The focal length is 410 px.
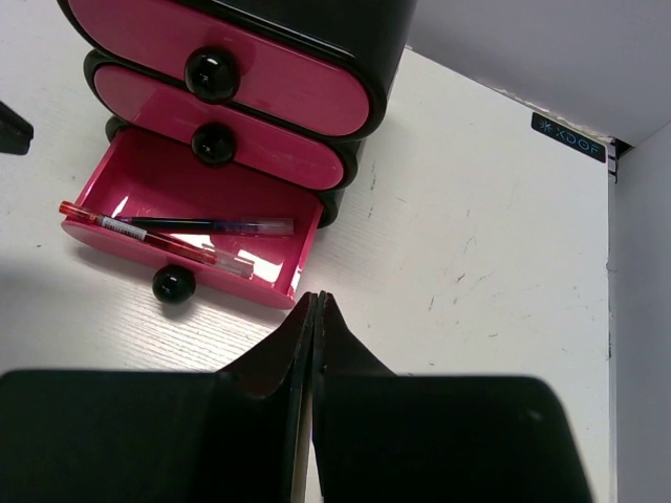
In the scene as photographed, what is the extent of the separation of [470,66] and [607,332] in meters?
0.379

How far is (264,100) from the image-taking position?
249 millimetres

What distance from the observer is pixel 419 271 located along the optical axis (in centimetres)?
38.6

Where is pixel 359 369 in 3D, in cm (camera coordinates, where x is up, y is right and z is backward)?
(-2.2, 0.5, -8.1)

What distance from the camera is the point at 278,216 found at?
0.357 meters

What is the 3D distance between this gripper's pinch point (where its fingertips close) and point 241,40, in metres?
0.157

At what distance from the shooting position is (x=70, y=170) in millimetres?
345

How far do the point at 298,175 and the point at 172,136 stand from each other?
0.097 metres

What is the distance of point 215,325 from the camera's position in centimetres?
32.0

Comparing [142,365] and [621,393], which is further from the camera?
[621,393]

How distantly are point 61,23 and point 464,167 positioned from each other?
44.6cm

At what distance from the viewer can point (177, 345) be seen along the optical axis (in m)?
0.307

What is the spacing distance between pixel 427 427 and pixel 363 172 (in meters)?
0.403

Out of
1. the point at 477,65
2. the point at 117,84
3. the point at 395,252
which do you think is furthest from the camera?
the point at 477,65

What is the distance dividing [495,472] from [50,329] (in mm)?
340

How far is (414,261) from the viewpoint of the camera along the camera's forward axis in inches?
15.33

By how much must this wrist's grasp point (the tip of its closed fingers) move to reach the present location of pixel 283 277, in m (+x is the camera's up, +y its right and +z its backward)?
(0.000, -0.037, -0.191)

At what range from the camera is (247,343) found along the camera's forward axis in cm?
32.0

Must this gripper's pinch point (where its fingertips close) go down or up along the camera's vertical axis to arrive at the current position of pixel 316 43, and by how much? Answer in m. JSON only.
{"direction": "up", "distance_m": 0.130}

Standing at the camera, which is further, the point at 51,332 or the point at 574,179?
the point at 574,179

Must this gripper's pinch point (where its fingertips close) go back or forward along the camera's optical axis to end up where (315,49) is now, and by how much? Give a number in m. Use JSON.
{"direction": "forward", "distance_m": 0.066}

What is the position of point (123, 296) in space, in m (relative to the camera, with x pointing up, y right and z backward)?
(-0.029, -0.163, -0.312)

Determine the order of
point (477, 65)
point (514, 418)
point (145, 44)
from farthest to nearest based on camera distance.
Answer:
point (477, 65) → point (145, 44) → point (514, 418)

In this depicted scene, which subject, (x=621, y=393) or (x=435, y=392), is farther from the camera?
(x=621, y=393)

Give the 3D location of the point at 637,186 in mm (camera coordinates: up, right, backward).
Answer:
(93, 393, -527)

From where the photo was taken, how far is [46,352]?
284 mm

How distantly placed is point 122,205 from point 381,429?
353mm
